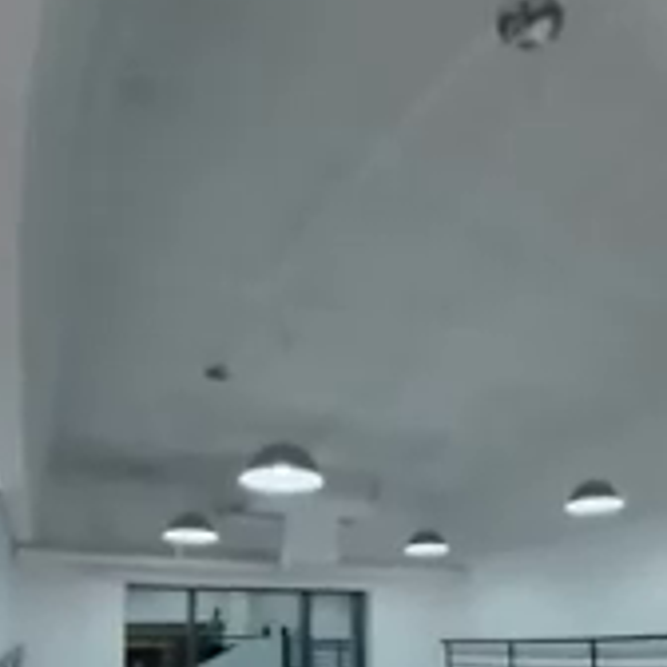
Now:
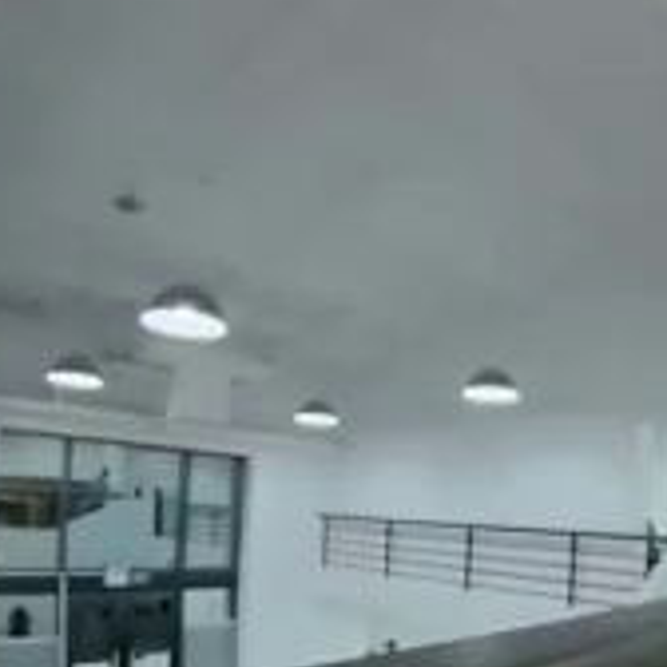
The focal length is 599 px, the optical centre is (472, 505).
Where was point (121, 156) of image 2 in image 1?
[202, 324]
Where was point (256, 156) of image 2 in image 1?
[330, 311]
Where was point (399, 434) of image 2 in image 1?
[511, 554]
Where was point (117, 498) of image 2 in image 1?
[244, 639]
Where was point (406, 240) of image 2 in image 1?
[487, 367]
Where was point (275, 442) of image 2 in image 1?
[391, 574]
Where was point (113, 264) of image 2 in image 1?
[215, 424]
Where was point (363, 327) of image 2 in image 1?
[459, 455]
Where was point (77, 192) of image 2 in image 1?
[172, 364]
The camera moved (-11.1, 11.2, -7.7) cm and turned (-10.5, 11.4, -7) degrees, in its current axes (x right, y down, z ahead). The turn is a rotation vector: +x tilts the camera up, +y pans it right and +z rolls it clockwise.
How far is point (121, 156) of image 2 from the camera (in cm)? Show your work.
In image 1: (202, 324)
Lens distortion: too large to triangulate
Estimated depth: about 381.6 cm
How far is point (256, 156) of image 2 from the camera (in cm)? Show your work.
In image 1: (330, 311)
Lens distortion: too large to triangulate
Estimated depth: about 395.1 cm
